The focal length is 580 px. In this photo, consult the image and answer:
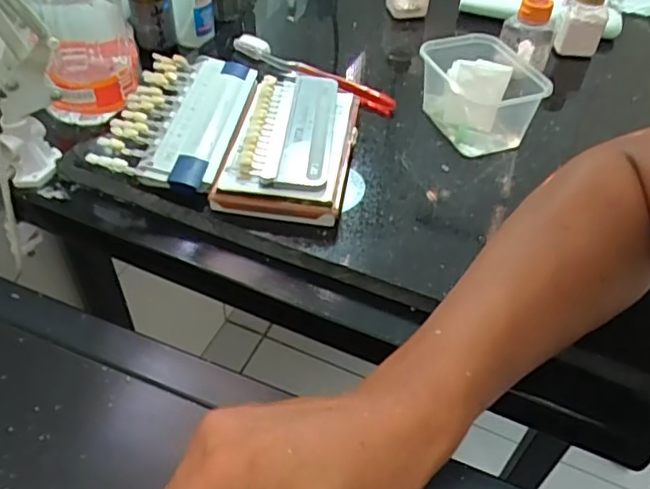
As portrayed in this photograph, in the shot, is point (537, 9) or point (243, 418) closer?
point (243, 418)

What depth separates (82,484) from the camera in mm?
365

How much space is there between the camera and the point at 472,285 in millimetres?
325

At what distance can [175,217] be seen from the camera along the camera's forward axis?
1.478ft

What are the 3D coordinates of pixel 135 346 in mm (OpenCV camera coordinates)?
(-140, 75, 432)

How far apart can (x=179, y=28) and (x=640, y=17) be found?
54.8 centimetres

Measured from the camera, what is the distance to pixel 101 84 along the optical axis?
1.686 ft

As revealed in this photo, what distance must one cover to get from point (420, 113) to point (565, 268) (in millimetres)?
263

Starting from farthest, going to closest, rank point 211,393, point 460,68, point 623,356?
1. point 460,68
2. point 211,393
3. point 623,356

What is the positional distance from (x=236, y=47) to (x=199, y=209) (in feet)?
0.776

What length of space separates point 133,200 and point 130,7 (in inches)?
9.80

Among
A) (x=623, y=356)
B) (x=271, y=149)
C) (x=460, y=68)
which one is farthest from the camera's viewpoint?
(x=460, y=68)

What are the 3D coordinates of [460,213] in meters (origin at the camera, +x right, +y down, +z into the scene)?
(0.103, -0.024, 0.444)

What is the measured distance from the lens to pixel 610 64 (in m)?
0.635

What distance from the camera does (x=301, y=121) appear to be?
47.4cm

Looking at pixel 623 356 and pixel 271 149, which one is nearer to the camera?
pixel 623 356

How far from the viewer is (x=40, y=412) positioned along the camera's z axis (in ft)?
1.294

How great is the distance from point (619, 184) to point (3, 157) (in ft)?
1.444

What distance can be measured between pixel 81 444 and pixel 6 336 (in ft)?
0.370

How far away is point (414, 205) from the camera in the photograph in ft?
1.471

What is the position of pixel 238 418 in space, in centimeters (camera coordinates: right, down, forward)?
(-3.7, 7.5, 25.0)

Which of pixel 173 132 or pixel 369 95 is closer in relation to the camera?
pixel 173 132

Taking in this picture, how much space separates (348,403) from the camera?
0.884ft
